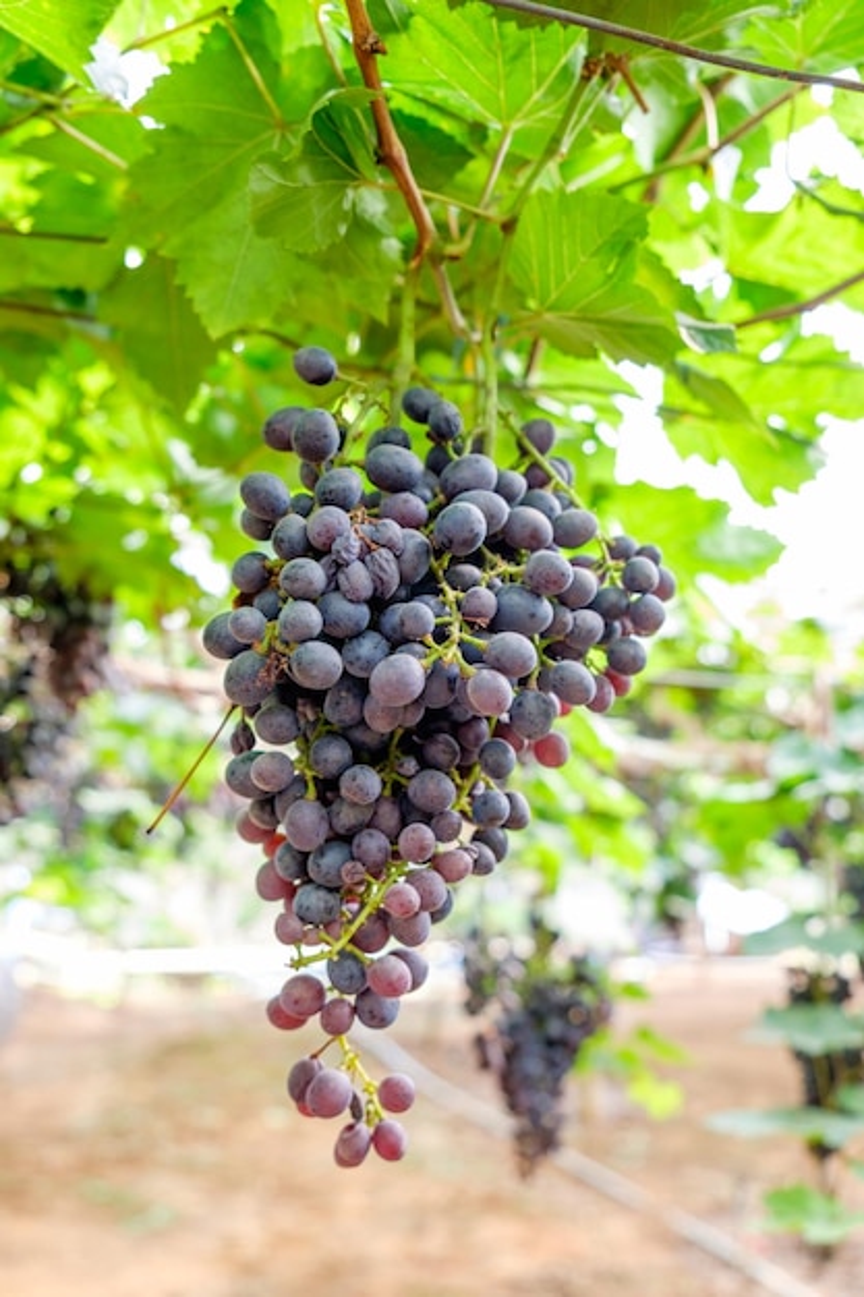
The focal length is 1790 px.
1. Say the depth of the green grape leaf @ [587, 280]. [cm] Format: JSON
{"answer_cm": 67.1}
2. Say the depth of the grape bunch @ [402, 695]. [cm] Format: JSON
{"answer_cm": 53.3}
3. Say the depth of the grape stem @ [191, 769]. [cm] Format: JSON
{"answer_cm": 55.7}
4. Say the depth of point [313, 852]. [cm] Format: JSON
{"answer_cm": 56.8}
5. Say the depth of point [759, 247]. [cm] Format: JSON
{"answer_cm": 83.8}
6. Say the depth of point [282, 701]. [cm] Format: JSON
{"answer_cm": 57.8}
